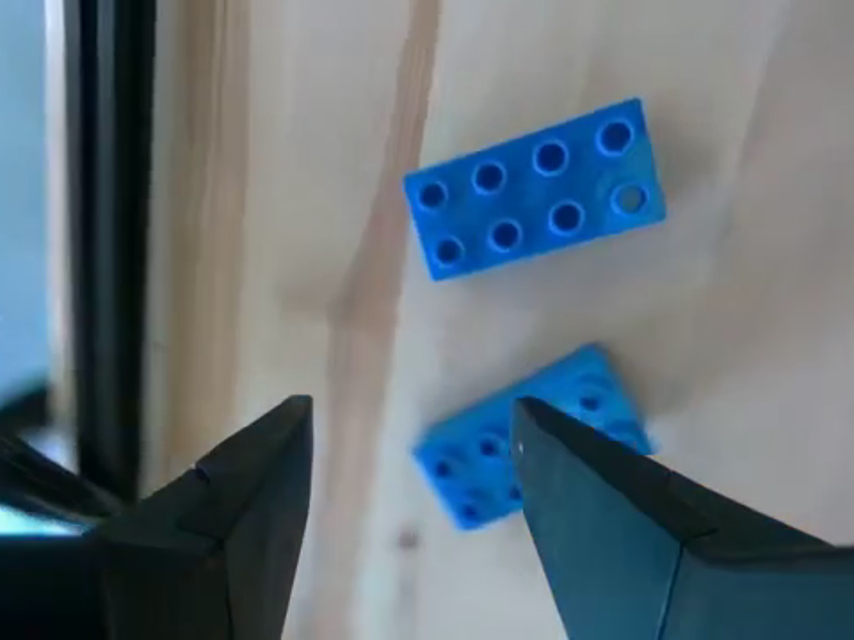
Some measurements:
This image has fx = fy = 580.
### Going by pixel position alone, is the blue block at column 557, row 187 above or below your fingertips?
Above.

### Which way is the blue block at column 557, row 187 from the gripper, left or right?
Right.

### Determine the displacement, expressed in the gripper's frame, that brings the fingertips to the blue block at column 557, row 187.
Right 39 millimetres, then up 38 millimetres, then forward 59 millimetres.

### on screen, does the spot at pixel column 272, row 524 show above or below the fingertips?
Below.

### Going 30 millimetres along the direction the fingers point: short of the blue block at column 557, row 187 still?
Yes.

